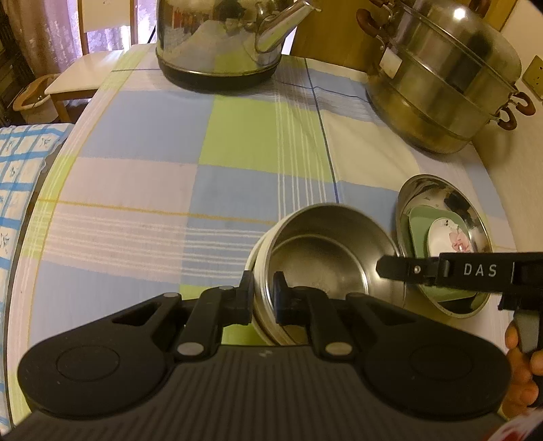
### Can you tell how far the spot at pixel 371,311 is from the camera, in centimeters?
~7.9 cm.

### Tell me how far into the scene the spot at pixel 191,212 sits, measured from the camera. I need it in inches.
~10.5 in.

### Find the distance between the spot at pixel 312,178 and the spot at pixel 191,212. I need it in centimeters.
~15.8 cm.

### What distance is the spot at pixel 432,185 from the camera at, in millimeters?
~321 mm.

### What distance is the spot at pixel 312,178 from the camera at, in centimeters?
~32.3 cm.

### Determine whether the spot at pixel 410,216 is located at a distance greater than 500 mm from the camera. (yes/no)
No.

